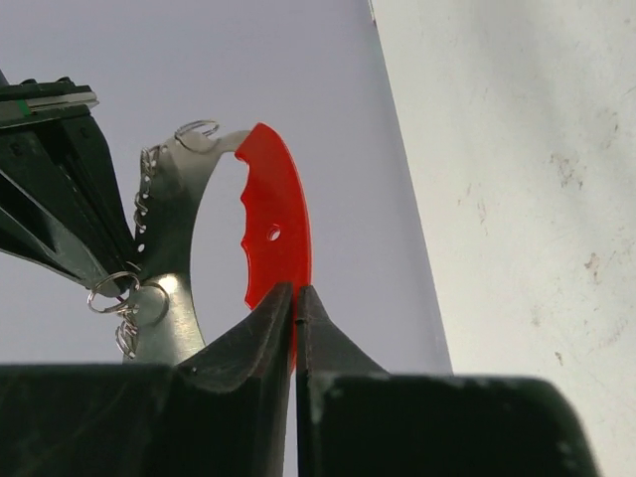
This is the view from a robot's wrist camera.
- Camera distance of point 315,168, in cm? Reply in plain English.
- Measured from the camera, point 315,168 is 70.3cm away.
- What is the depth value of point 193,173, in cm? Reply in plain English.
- The camera sees point 193,173 at a depth of 20.2cm.
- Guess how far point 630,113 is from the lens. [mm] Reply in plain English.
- From the lens, point 630,113 is about 241mm away.
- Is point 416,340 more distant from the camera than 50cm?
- yes
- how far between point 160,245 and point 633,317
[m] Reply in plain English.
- The Euclidean distance from point 160,245 to point 633,317 measures 0.277m.
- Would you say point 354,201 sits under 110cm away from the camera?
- yes
